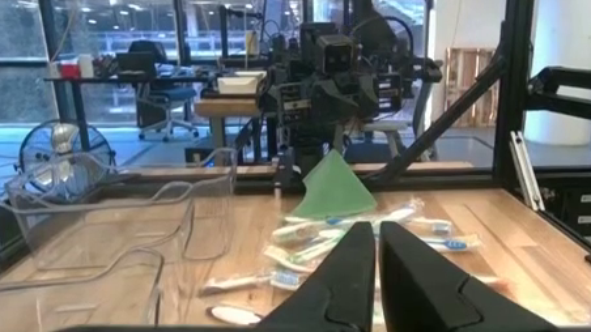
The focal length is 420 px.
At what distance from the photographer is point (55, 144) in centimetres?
331.7

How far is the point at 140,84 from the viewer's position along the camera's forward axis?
148.72 inches

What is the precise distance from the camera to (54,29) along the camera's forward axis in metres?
4.377

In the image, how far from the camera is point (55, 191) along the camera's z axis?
65.1cm

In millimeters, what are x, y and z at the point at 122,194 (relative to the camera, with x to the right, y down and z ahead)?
(-305, 50, 791)

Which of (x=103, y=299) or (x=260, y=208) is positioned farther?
(x=260, y=208)

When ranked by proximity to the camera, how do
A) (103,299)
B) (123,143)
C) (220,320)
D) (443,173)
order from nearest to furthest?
(220,320), (103,299), (443,173), (123,143)

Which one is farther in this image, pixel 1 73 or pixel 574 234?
pixel 1 73

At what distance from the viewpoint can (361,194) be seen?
0.688 metres

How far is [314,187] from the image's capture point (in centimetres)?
67.7

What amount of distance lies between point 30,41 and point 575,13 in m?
5.109

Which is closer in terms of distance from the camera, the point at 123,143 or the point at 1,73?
the point at 123,143

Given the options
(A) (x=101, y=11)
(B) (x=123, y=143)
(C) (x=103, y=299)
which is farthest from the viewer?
(A) (x=101, y=11)

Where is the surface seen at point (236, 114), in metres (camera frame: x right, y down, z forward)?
(-0.281, -0.250, 2.096)

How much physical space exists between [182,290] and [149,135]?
144.00 inches

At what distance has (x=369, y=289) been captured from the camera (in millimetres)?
69

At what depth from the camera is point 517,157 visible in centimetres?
70.7

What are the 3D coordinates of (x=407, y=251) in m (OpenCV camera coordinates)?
(0.023, 0.017, 0.084)

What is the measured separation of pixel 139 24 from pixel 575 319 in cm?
450.8

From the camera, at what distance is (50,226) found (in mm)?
612

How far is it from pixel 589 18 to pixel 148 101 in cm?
389.2

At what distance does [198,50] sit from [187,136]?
938mm

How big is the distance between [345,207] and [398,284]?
58.8 cm
